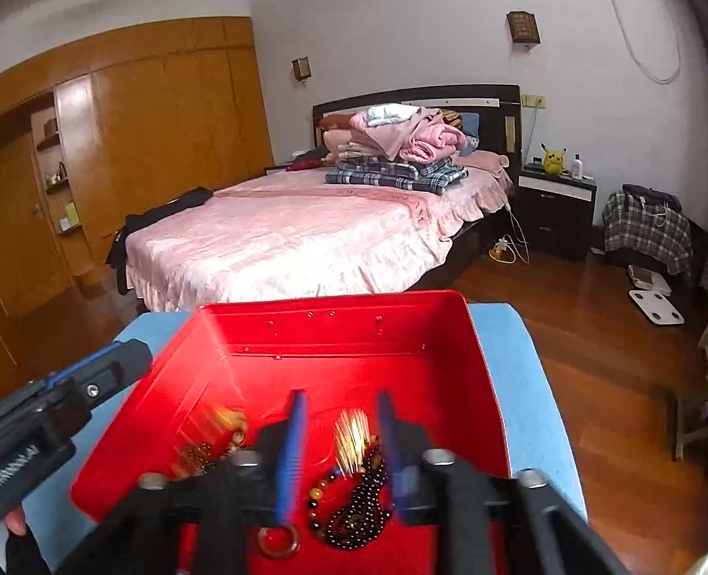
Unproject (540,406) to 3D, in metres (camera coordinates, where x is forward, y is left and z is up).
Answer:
(0.213, -0.157, -0.094)

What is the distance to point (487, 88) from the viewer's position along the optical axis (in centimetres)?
171.7

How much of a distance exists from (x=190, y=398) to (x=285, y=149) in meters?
3.608

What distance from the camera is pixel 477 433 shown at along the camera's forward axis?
165 mm

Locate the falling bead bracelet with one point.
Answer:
(218, 427)

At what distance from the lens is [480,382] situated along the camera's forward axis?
0.574ft

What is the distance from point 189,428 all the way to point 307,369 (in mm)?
125

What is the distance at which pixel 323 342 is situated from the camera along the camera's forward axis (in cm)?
29.5

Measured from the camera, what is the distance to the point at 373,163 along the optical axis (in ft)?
4.247

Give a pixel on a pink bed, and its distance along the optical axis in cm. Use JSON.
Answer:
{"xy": [290, 235], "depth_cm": 82.4}

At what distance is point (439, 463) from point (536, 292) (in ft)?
4.879

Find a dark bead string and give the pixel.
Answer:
[361,509]

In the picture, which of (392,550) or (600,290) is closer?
(392,550)

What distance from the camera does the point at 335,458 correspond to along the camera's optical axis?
0.655 ft

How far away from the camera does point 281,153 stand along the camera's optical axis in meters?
3.412

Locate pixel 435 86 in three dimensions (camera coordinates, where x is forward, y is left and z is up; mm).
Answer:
(1977, -627, 1543)

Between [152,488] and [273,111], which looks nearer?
[152,488]

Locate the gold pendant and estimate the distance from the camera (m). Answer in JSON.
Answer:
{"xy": [352, 436], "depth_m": 0.205}

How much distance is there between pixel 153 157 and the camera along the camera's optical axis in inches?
96.12

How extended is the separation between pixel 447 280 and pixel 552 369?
0.633 meters

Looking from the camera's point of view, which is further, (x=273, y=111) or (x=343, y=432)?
(x=273, y=111)

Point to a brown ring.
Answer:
(279, 535)
